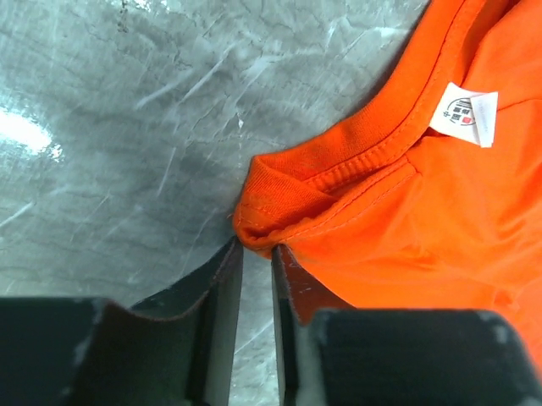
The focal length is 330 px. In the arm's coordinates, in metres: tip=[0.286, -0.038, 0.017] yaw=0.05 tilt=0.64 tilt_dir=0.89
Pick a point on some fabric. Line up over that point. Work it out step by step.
Fabric: at (405, 216)
Spot straight below the gripper: (256, 244)
Gap right in the image ~ 0.085 m
Gap up in the image ~ -0.001 m
Image right, in the arm's axes = (cos(yaw), sin(yaw)) = (cos(0.05), sin(0.05)) = (0.999, 0.050)
Image up, in the arm's axes = (-sin(yaw), cos(yaw)) = (-0.050, 0.999)
Move = gap right * image right + gap up * image up = 0.085 * (0.999, 0.050) + (-0.001) * (-0.050, 0.999) = (0.085, 0.003) m
New position = tip + move = (0.286, -0.038) + (0.085, 0.003) = (0.371, -0.035) m
Length of the move = sqrt(0.085**2 + 0.003**2) = 0.085 m
Lined up to begin with (within 0.02 m)? 0.085 >= 0.02, so no
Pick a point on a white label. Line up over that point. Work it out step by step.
White label: at (466, 113)
Spot straight below the gripper: (256, 244)
Gap right in the image ~ 0.118 m
Gap up in the image ~ 0.051 m
Image right, in the arm's axes = (cos(yaw), sin(yaw)) = (cos(0.05), sin(0.05)) = (0.999, 0.050)
Image up, in the arm's axes = (-sin(yaw), cos(yaw)) = (-0.050, 0.999)
Move = gap right * image right + gap up * image up = 0.118 * (0.999, 0.050) + 0.051 * (-0.050, 0.999) = (0.115, 0.057) m
New position = tip + move = (0.286, -0.038) + (0.115, 0.057) = (0.401, 0.019) m
Length of the move = sqrt(0.115**2 + 0.057**2) = 0.128 m
Lined up to begin with (within 0.02 m)? 0.128 >= 0.02, so no
